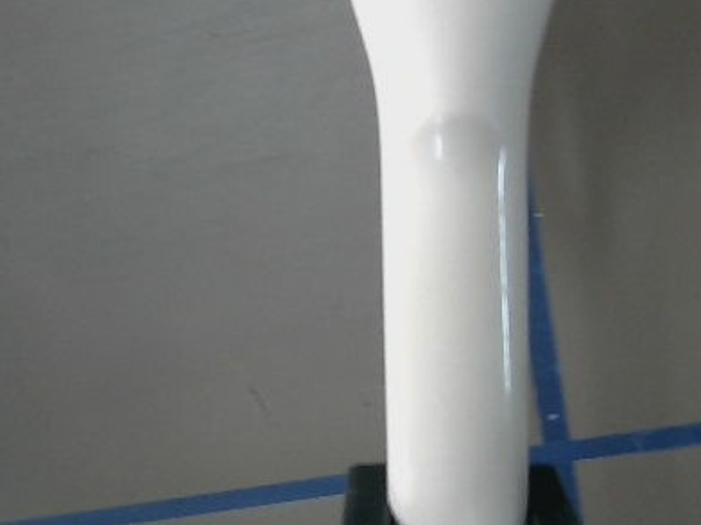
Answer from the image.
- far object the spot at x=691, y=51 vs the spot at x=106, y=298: The spot at x=106, y=298.
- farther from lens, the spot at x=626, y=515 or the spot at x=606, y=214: The spot at x=626, y=515.
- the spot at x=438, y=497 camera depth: 13 centimeters.
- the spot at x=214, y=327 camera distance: 29 centimeters.
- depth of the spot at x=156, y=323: 29 centimeters.
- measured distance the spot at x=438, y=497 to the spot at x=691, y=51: 16 centimeters.
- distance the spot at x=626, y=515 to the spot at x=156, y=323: 19 centimeters.
